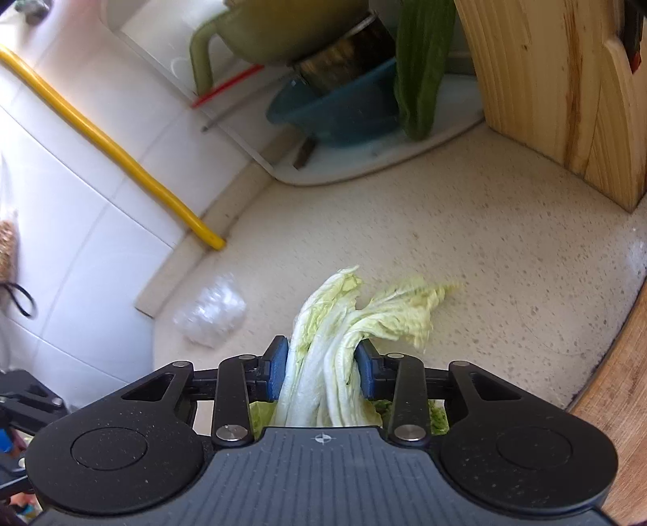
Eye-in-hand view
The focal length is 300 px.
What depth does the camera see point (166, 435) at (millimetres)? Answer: Depth: 48 millimetres.
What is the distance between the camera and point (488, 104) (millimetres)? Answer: Looks like 197 millimetres.
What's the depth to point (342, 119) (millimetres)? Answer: It's roughly 271 millimetres from the lens.
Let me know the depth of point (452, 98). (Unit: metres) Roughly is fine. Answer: Estimated at 0.26 metres.
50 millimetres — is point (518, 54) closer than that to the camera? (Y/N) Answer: N
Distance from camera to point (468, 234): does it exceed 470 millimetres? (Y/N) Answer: N
